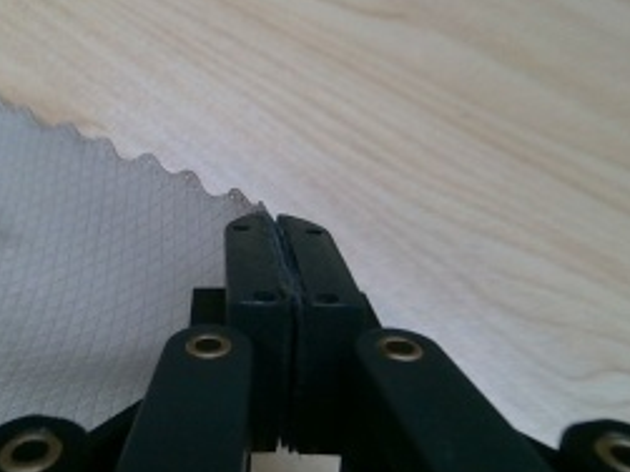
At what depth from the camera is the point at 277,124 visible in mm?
163

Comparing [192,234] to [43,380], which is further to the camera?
[192,234]

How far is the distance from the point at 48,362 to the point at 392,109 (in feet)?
0.399

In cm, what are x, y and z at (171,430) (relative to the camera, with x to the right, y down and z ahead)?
(-1.5, 2.0, 5.5)

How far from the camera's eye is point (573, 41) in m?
0.197

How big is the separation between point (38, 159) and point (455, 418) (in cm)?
12.0

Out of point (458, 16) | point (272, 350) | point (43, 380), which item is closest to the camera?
point (272, 350)

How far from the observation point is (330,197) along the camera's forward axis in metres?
0.155

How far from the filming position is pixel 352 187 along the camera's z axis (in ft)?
0.516

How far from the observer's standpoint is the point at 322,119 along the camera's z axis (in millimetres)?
166

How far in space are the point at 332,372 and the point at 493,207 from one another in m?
0.098

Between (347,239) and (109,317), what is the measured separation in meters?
0.067

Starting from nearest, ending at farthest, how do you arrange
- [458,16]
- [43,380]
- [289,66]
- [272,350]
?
[272,350]
[43,380]
[289,66]
[458,16]

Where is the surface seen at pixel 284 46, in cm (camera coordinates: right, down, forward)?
(-1.0, -6.1, 17.7)

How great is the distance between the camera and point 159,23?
173mm

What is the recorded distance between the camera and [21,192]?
0.125 meters

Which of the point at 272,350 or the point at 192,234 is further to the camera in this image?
the point at 192,234

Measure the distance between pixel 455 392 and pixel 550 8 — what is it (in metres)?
0.178

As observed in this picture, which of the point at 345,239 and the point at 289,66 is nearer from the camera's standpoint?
the point at 345,239

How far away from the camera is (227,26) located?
0.177m

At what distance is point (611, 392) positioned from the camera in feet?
0.471

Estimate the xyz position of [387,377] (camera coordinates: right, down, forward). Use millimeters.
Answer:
(9, 17, 68)

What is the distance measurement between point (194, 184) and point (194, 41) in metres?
0.059
